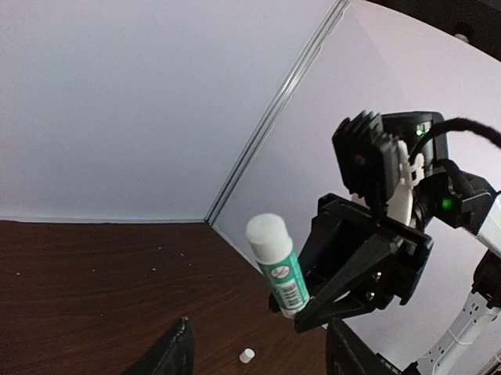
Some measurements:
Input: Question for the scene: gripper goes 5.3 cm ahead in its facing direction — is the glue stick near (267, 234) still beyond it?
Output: no
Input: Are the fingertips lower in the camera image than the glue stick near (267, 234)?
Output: yes
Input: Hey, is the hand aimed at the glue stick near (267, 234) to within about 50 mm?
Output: yes
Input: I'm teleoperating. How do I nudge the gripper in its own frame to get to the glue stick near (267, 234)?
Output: 0.3 cm to the right / 2.8 cm up / 2.8 cm forward
